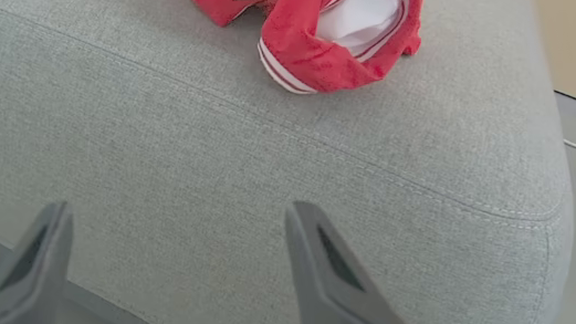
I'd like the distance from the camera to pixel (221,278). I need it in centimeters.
38.7

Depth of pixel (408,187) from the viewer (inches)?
14.2

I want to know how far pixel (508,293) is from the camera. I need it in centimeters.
37.2

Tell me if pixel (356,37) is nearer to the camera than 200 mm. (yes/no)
No.

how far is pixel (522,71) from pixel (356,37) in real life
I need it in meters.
0.203

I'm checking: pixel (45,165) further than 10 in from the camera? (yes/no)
Yes.

